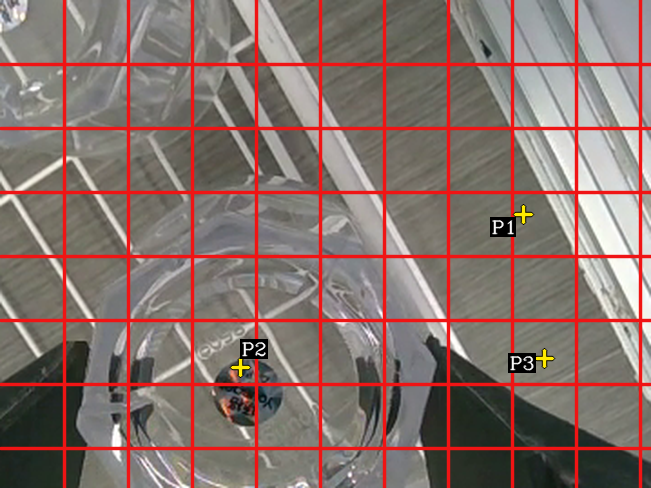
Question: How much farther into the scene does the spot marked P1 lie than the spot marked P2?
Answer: 165 mm

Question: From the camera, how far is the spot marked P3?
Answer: 307 mm

